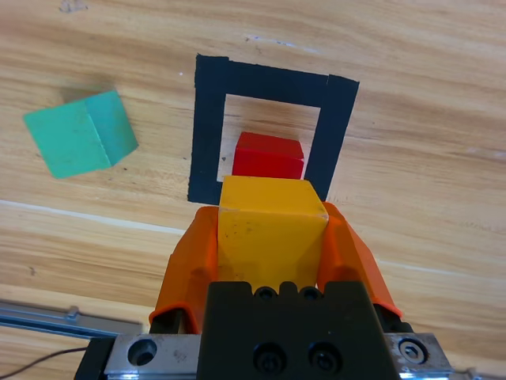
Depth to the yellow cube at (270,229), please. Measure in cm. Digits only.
12.3

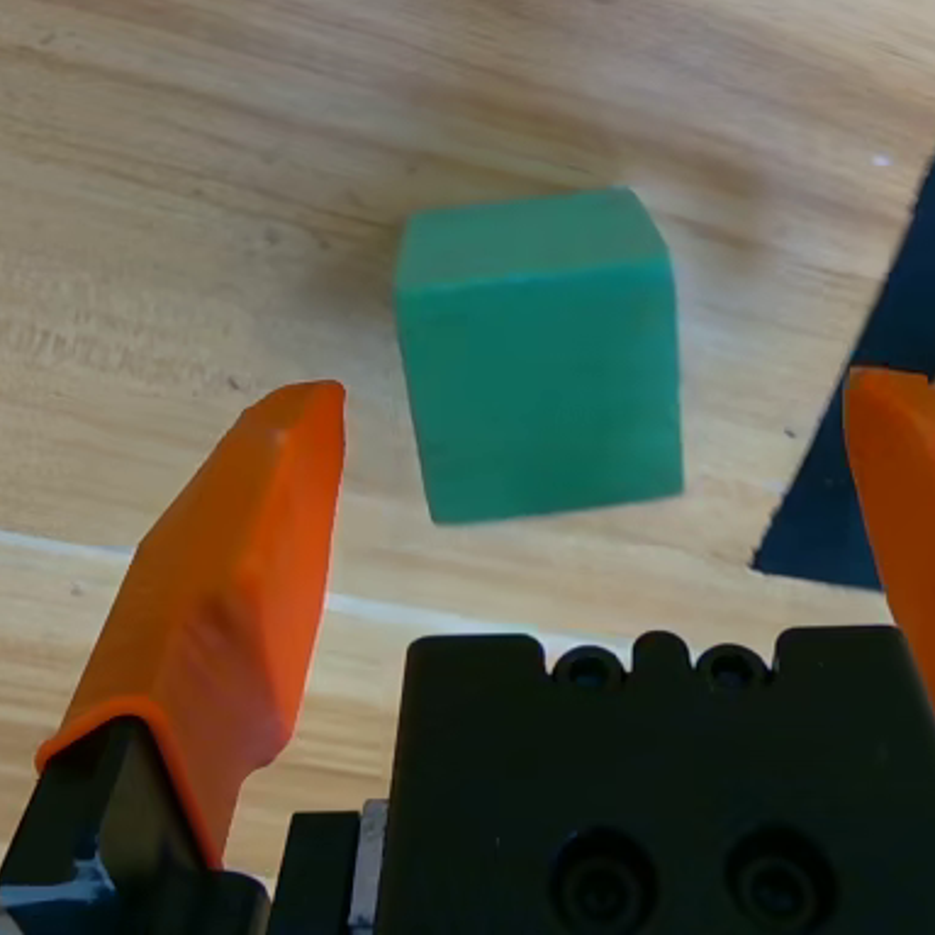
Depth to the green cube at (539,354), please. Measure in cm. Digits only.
13.9

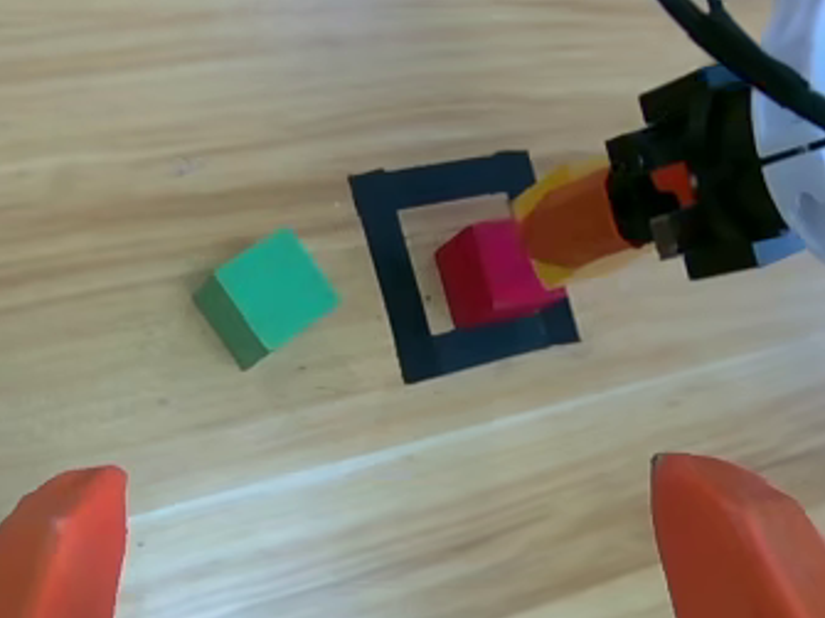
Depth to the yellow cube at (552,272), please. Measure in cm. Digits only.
39.7

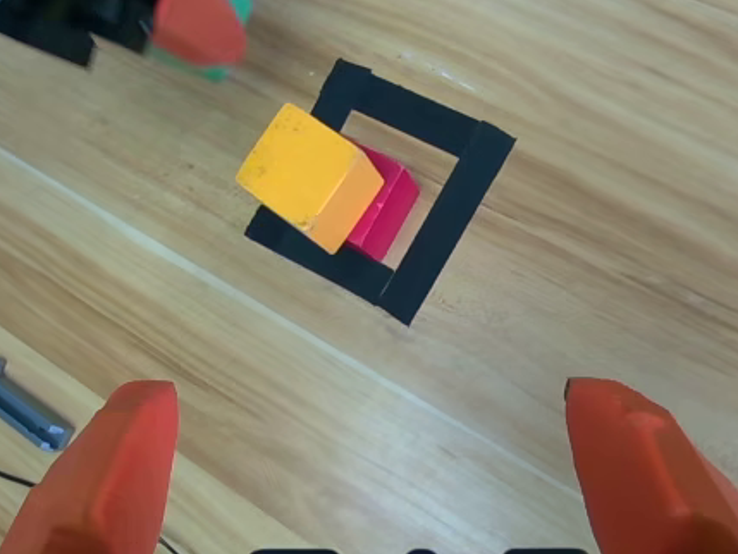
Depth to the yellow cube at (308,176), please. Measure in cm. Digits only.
26.1

